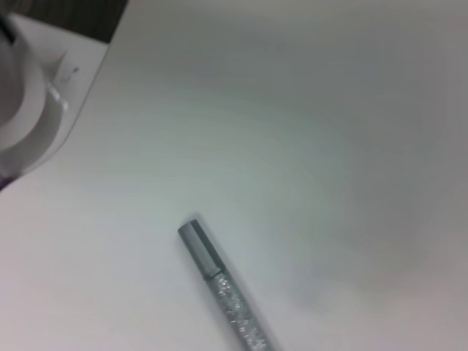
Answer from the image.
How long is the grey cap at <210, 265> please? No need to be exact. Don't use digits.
Thirty-three millimetres.

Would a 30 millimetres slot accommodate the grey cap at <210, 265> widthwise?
Yes.

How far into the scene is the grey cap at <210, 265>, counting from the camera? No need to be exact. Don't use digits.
Two hundred forty-three millimetres.

